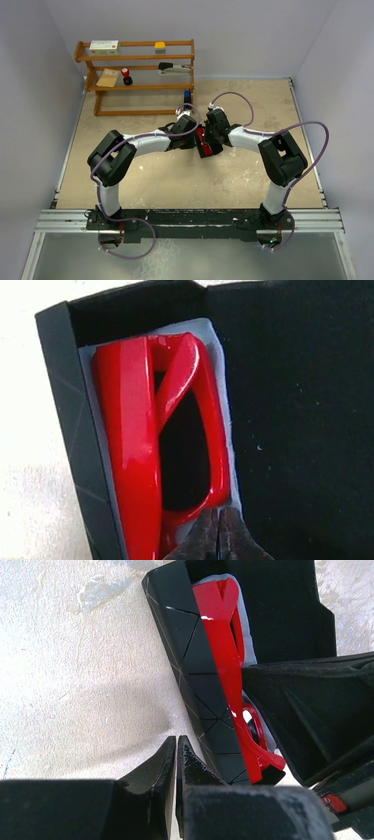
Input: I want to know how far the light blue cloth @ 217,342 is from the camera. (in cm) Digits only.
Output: 14.5
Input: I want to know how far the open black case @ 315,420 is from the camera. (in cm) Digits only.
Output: 13.4
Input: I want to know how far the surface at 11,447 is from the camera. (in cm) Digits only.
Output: 18.6
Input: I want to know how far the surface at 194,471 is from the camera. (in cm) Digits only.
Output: 14.8
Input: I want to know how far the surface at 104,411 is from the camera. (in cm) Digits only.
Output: 13.8
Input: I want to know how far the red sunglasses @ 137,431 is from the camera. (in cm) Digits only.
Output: 13.4
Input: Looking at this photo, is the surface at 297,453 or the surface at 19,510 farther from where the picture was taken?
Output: surface at 19,510
